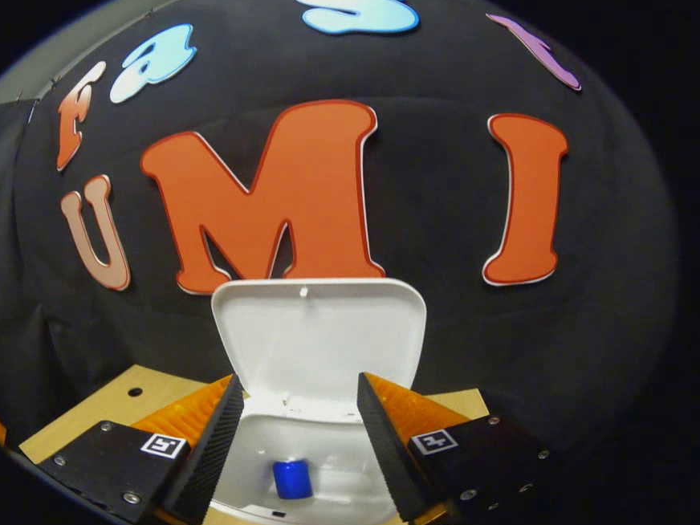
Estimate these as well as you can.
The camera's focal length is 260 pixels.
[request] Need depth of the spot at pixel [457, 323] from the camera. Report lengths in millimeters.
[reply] Roughly 370 millimeters
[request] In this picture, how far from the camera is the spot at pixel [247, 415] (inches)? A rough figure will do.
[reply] Roughly 8 inches
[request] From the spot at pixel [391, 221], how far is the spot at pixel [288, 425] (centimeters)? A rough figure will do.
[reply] Roughly 29 centimeters
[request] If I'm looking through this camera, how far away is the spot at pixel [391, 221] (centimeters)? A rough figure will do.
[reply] Roughly 30 centimeters
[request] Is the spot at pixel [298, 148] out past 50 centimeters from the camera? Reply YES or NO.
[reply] NO
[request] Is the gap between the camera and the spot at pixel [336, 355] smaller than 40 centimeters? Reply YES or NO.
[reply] YES
